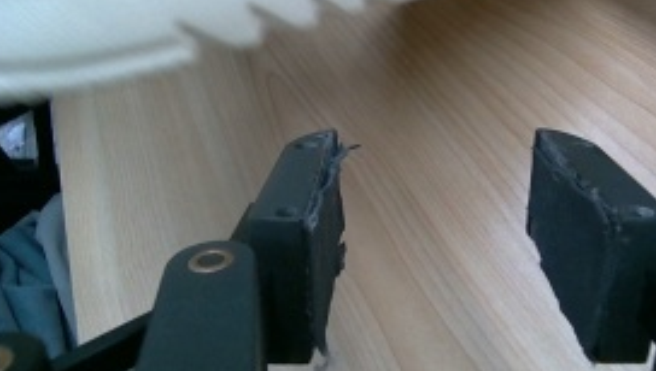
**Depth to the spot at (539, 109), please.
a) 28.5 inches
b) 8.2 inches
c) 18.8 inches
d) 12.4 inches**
b) 8.2 inches

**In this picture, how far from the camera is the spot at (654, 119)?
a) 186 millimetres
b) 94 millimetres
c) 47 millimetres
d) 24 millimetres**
a) 186 millimetres

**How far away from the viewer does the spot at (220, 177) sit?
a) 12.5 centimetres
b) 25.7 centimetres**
b) 25.7 centimetres

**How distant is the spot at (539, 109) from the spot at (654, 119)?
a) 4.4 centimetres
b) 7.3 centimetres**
a) 4.4 centimetres

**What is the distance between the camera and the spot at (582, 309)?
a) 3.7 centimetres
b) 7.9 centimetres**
b) 7.9 centimetres

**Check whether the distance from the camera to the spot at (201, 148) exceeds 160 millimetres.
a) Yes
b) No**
a) Yes

